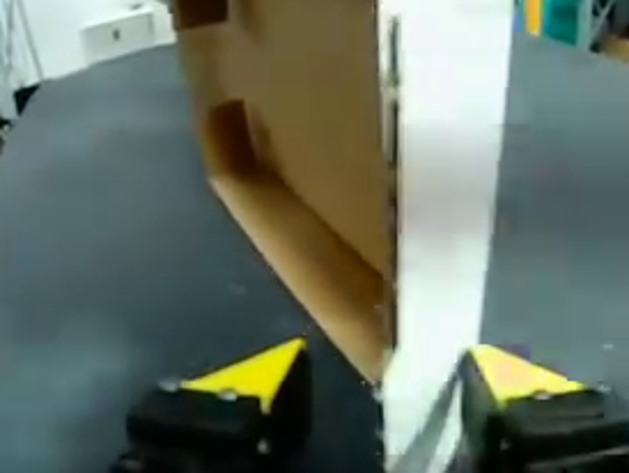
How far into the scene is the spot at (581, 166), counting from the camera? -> It's 28 centimetres away.
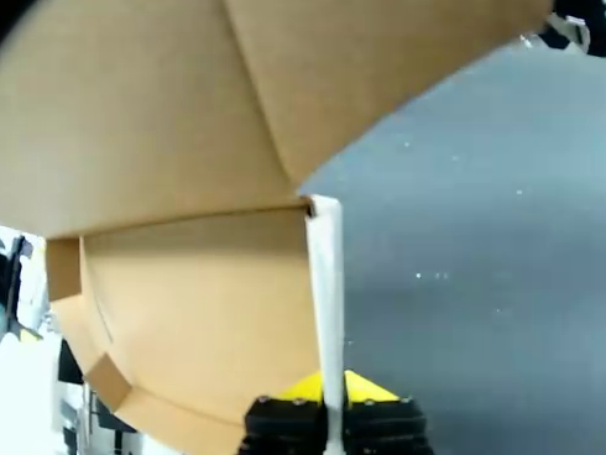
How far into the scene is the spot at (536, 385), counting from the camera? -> It's 8 centimetres away.
